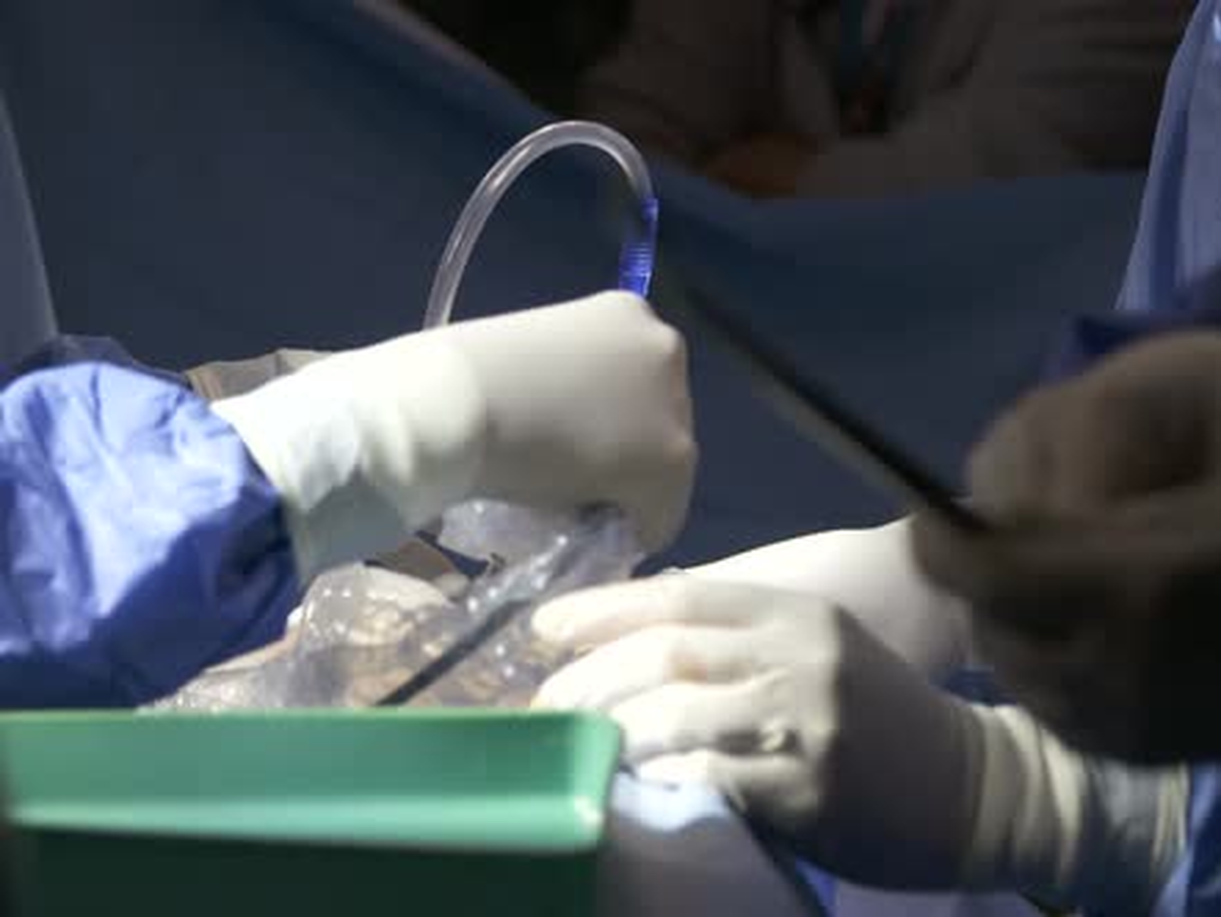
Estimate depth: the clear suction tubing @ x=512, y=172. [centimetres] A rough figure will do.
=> Estimated at 101 centimetres.
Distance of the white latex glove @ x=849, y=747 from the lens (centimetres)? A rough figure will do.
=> About 85 centimetres from the camera.
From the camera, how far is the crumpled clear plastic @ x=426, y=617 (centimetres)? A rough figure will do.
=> Roughly 93 centimetres.
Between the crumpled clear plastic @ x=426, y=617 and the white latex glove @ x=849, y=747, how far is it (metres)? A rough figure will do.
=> 0.17 metres or so.
